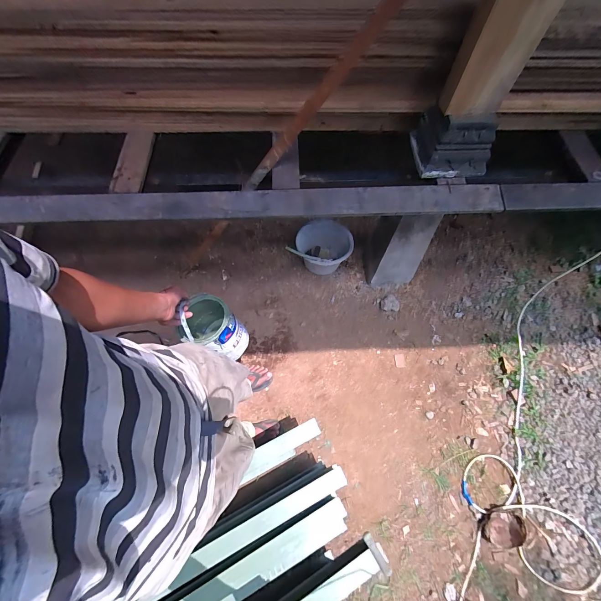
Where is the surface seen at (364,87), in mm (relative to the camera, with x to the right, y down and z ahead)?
(196, -655, 868)

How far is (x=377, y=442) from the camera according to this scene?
123.6 cm

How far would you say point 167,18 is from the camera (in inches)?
28.00

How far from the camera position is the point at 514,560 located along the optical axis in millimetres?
1078

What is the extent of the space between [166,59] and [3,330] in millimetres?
927

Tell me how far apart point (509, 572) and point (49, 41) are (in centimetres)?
223.0

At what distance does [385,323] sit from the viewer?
1.482 m

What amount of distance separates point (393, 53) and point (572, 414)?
1655 mm

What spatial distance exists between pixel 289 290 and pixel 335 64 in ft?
3.347

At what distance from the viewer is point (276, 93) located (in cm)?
86.8

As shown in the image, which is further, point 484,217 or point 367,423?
point 484,217

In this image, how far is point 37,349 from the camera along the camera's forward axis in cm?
19.9

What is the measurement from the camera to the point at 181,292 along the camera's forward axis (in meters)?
0.671

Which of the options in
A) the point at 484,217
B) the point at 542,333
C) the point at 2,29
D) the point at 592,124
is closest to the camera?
the point at 2,29

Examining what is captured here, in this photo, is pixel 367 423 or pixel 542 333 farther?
pixel 542 333

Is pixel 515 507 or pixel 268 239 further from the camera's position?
pixel 268 239

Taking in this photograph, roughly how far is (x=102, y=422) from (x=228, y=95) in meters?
0.956

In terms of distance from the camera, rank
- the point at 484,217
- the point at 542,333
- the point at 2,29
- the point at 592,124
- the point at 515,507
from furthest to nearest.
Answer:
the point at 484,217 > the point at 542,333 > the point at 515,507 > the point at 592,124 > the point at 2,29

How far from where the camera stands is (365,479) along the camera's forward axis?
1173 mm

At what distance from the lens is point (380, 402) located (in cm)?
130.1

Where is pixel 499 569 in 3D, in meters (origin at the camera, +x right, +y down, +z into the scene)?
(0.752, 1.017, 1.065)

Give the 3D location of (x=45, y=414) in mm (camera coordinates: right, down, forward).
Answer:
(-170, 76, 188)

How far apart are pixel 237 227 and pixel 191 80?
38.69 inches
